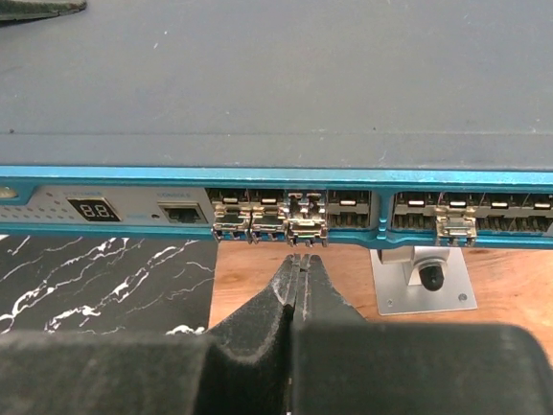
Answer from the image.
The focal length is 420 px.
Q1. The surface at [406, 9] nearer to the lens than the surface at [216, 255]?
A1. yes

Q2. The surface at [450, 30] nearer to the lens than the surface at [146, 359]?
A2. no

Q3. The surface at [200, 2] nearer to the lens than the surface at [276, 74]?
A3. no

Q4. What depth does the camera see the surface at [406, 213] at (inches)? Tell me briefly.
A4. Approximately 5.7 in.

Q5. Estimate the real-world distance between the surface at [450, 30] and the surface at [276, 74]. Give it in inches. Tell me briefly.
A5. approx 3.0 in

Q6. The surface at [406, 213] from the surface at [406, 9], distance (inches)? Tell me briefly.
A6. I'd say 3.9 in.

